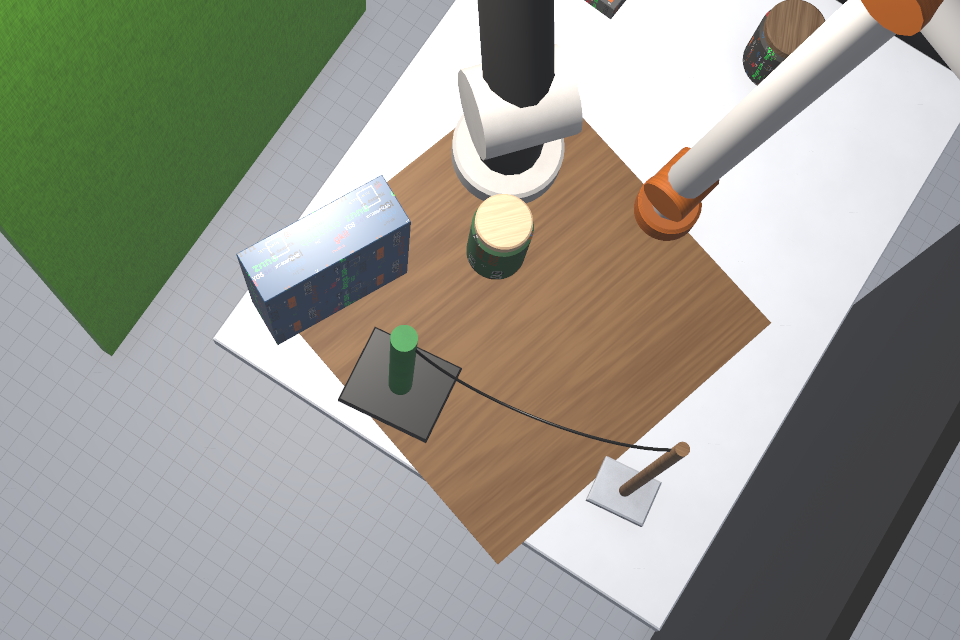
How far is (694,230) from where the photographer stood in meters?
1.66

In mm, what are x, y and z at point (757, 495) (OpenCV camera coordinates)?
(437, 276, 2274)

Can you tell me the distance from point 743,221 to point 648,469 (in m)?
0.40

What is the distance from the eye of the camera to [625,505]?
1.56 metres

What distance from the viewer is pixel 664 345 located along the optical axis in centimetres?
162.6

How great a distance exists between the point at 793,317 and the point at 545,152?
33.9 centimetres

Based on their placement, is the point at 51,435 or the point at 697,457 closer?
the point at 697,457

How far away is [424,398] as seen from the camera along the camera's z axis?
1.58 metres

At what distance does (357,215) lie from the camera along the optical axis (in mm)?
1435

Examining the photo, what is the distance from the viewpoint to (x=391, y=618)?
7.828 ft

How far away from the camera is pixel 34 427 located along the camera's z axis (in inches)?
95.22

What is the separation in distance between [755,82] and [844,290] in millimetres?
266

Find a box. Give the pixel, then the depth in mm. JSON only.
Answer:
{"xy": [327, 259], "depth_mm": 1422}

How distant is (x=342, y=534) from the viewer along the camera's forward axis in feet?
7.92

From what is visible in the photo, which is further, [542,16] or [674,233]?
[674,233]

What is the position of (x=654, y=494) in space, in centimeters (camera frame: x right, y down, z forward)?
(19.0, 19.0, 157.0)

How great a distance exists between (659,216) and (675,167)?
0.370 feet

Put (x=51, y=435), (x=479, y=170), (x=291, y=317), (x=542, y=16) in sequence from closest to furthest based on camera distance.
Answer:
(x=542, y=16) < (x=291, y=317) < (x=479, y=170) < (x=51, y=435)
